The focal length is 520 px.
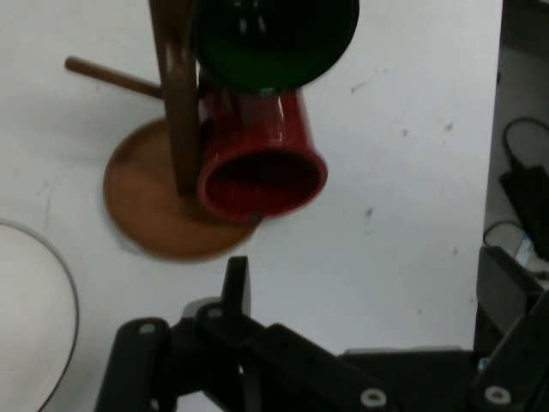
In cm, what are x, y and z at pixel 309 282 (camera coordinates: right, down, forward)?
(2.9, 6.5, 43.5)

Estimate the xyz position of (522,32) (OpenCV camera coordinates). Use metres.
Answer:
(0.627, -0.439, 1.326)

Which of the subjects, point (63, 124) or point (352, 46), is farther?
point (352, 46)

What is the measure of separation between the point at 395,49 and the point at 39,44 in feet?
1.223

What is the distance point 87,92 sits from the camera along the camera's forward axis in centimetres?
51.0

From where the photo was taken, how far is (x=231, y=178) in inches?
17.91

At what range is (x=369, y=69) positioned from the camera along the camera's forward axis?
0.558m

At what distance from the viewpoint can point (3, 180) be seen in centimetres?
45.6

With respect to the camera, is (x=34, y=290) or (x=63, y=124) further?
(x=63, y=124)

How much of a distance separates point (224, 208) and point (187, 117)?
0.096m

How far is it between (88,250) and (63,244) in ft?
0.073

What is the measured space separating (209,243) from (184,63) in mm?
164

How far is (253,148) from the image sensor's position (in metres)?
0.359

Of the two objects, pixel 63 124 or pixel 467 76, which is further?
pixel 467 76

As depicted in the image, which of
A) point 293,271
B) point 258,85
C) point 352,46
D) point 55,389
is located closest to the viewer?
point 258,85

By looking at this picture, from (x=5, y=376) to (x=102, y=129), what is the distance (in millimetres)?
228

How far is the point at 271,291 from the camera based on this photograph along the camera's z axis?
1.406ft

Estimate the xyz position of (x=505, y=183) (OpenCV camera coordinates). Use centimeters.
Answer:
(48.7, -4.7, 110.6)

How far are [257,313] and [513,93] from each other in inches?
41.78

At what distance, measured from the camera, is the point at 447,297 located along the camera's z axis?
440mm

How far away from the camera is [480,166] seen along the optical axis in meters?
0.508

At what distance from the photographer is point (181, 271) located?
1.409 ft

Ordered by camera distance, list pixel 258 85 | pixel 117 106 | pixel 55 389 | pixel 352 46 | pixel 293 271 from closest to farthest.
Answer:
1. pixel 258 85
2. pixel 55 389
3. pixel 293 271
4. pixel 117 106
5. pixel 352 46
